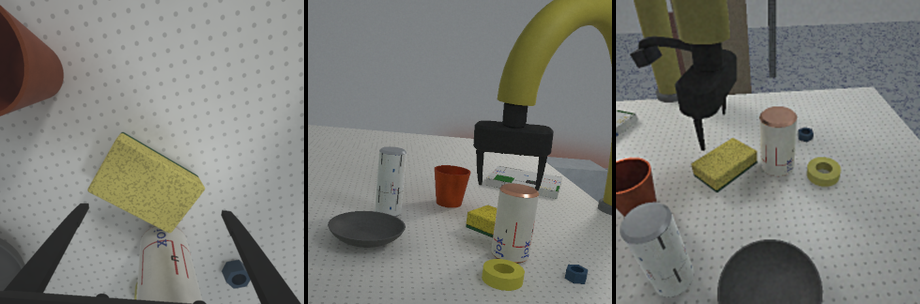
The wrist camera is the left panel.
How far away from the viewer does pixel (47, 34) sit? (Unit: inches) About 7.1 in.
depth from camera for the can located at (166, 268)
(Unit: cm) Approximately 18.5 cm.
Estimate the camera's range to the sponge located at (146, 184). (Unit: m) It's roughly 0.196 m from the lens.
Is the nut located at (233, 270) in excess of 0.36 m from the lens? No.
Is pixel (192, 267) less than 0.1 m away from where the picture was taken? No.
